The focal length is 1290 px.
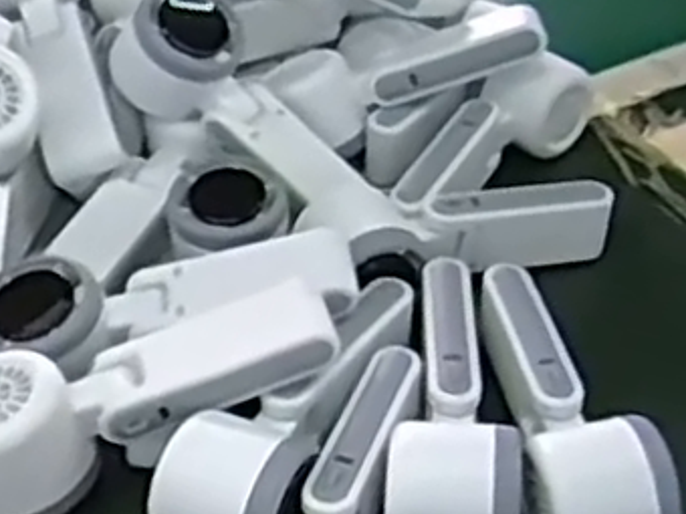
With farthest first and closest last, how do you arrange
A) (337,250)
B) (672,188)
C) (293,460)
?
1. (672,188)
2. (337,250)
3. (293,460)

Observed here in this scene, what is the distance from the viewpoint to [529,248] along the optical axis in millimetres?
670

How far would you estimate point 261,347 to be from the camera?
0.549 metres

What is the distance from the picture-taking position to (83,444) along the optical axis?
1.791ft

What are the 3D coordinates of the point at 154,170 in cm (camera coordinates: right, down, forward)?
(-9.9, -4.6, 69.7)

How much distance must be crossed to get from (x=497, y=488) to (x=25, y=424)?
0.189 metres

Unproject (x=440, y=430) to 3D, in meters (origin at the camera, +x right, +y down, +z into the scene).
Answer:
(0.040, 0.071, 0.531)

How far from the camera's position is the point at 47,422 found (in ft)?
1.739

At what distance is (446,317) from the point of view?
59.9 cm

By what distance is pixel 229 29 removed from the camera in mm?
682

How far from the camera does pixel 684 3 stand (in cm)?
104.9

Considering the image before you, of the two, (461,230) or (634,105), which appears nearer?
(461,230)

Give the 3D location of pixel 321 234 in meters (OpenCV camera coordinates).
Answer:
(-0.010, -0.010, 0.600)

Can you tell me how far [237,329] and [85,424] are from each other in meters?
0.072

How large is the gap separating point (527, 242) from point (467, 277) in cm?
5.4

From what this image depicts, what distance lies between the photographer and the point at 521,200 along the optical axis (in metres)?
0.660

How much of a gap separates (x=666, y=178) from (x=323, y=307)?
0.283 m

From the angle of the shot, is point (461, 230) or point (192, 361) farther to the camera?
point (461, 230)

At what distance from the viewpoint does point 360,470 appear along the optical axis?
0.525 m

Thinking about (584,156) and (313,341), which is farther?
(584,156)

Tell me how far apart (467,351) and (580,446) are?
0.240 feet

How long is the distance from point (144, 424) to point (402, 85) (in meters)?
0.268

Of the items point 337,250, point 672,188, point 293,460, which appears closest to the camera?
point 293,460
